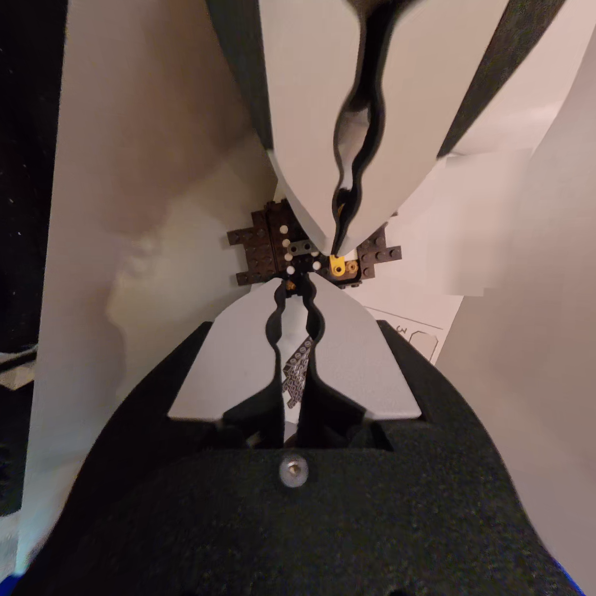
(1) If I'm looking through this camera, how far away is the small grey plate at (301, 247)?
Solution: ~14.6 centimeters
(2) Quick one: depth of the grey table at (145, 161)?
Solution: ~15.0 centimeters
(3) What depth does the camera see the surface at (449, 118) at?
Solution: ~7.7 centimeters
